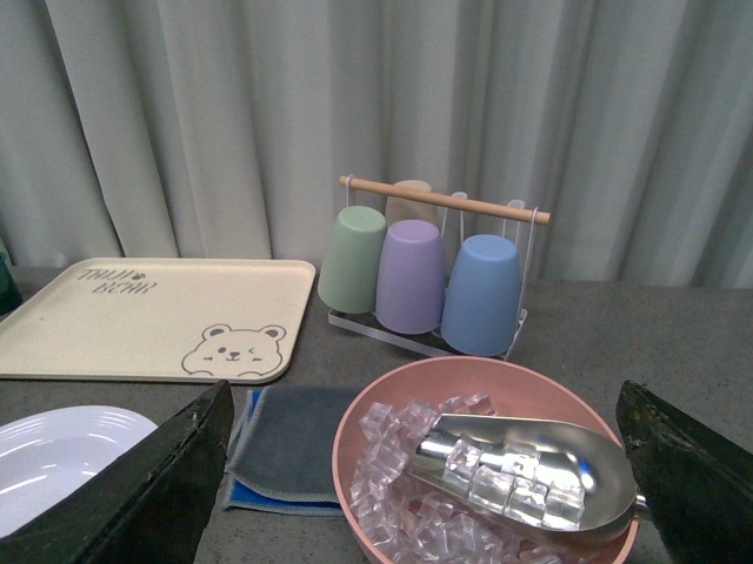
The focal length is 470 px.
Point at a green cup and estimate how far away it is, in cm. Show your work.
Location: (348, 273)
Edges: (343, 311), (359, 205)
Size in pixels = √((359 − 343)² + (311 − 205)²) = 107 px
Real size ≈ 12.2 cm
Depth = focal length × real size ÷ size in pixels = 470 × 12.2 ÷ 107 = 53.6 cm
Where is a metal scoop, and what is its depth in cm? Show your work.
Location: (577, 452)
Edges: (510, 528), (561, 422)
Size in pixels = √((561 − 510)² + (528 − 422)²) = 118 px
Real size ≈ 8.0 cm
Depth = focal length × real size ÷ size in pixels = 470 × 8.0 ÷ 118 = 31.9 cm
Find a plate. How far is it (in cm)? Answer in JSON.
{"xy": [53, 451], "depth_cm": 41.4}
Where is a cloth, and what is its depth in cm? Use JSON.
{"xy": [284, 435], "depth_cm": 43.8}
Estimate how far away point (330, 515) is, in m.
0.379
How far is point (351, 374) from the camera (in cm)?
53.6
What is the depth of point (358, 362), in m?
0.554
